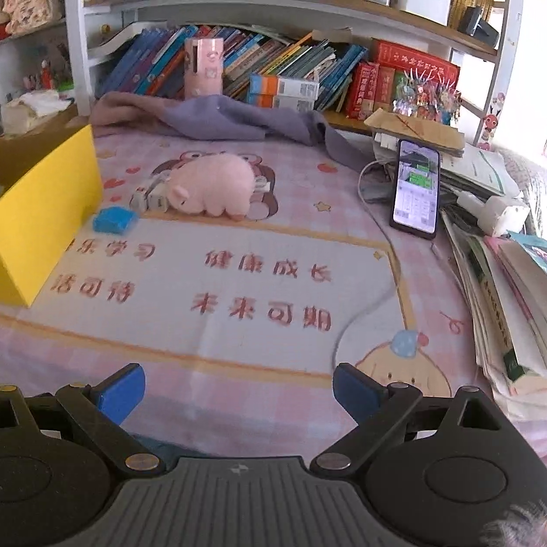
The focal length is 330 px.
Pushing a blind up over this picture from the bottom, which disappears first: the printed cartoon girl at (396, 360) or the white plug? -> The printed cartoon girl.
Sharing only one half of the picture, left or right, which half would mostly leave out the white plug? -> Left.
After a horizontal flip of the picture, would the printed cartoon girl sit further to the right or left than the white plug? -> Right.
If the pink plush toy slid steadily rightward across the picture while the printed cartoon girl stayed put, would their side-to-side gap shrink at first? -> Yes.
